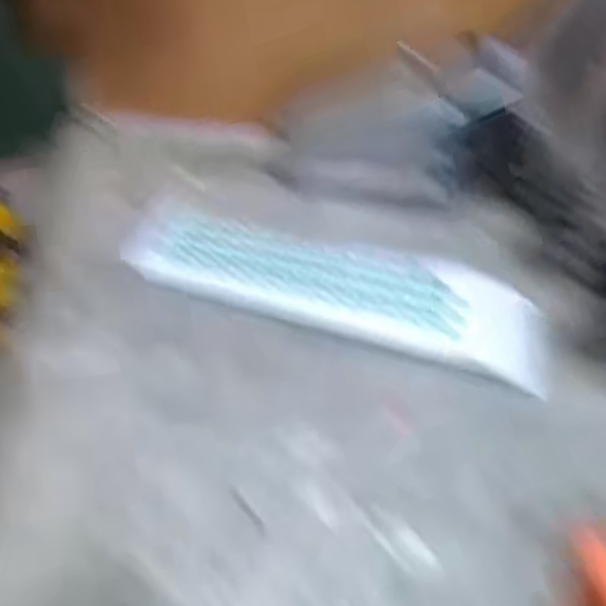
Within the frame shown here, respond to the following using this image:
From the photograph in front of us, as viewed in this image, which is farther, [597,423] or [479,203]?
[479,203]

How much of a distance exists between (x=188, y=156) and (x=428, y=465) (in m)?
0.27

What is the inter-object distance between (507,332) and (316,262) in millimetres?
111

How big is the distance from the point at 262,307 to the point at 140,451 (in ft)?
0.36

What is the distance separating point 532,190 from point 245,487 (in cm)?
25.7

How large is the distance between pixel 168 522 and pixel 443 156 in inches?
11.01

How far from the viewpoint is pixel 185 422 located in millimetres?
371

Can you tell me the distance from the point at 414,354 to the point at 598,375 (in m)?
0.10

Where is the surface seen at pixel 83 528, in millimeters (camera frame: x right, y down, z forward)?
(-88, 90, 319)

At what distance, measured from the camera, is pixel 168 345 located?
0.40 metres

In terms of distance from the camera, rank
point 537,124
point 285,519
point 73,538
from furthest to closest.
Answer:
point 537,124
point 285,519
point 73,538

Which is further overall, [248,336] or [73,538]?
[248,336]

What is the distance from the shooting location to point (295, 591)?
1.055 ft

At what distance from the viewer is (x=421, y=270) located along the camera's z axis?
463 millimetres

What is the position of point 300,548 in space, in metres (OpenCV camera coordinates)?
(-0.001, 0.102, 0.337)

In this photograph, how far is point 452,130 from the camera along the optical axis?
1.591ft

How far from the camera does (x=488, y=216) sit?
497mm

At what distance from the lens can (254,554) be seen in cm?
33.0

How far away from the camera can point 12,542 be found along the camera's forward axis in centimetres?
30.9

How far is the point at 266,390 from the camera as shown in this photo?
39.1 centimetres

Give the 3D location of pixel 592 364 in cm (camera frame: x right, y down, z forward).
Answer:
(15.4, 3.3, 43.6)

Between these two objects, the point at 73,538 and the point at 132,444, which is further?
the point at 132,444

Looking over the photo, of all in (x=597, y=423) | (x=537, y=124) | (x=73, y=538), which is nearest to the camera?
(x=73, y=538)
